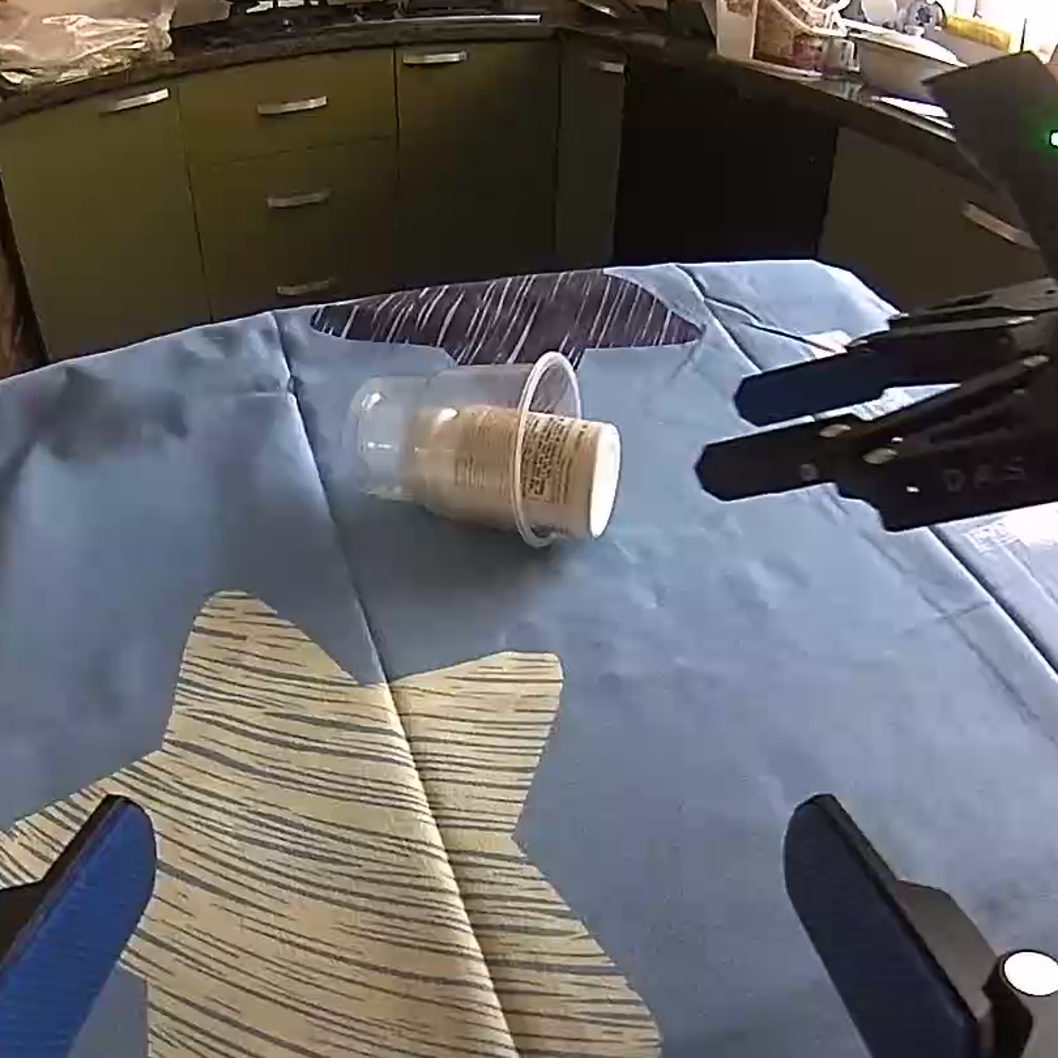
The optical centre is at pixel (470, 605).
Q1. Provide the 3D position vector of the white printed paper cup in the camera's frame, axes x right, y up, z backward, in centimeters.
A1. [3.5, 4.2, -29.4]

